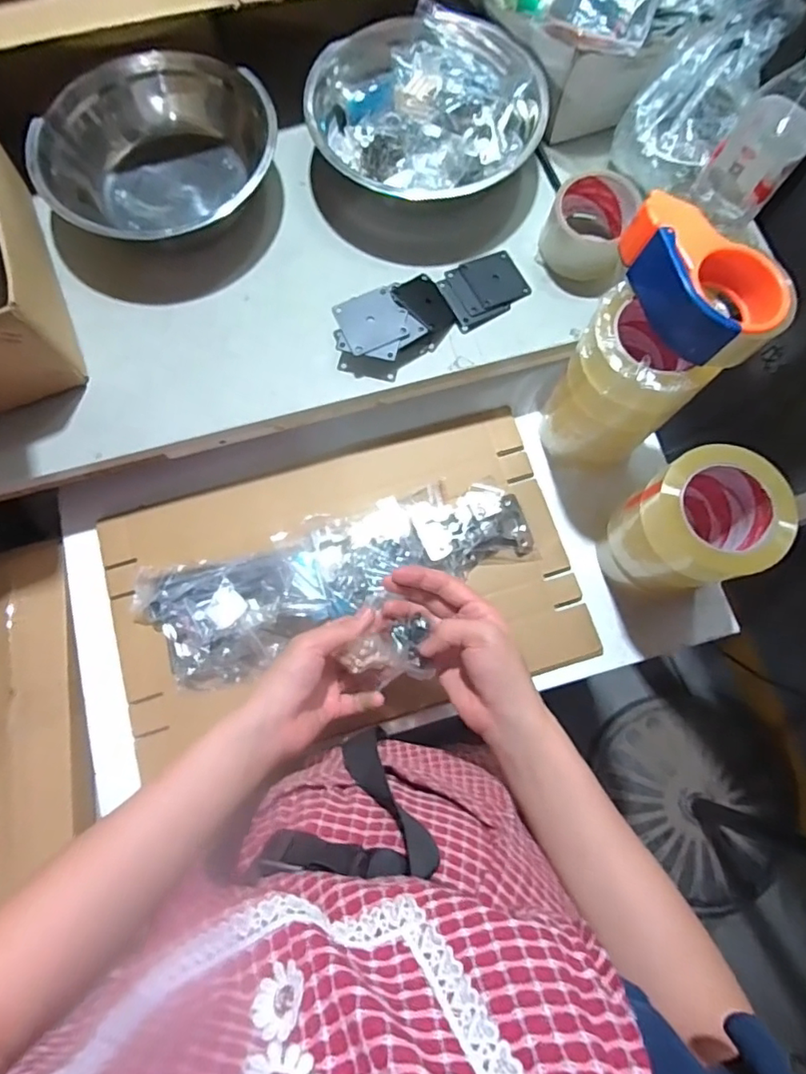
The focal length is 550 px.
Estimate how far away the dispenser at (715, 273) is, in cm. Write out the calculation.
Opposite edges: (626, 227), (783, 332)
True size ≈ 15.2 cm
Apparent size = √((783 - 626)² + (332 - 227)²) = 189 px
Distance from the camera = focal length × true size / apparent size = 550 × 15.2 / 189 = 44.2 cm
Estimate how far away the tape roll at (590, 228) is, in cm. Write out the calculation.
Opposite edges: (610, 172), (573, 286)
True size ≈ 12.7 cm
Apparent size = √((610 - 573)² + (286 - 172)²) = 120 px
Distance from the camera = focal length × true size / apparent size = 550 × 12.7 / 120 = 58.2 cm
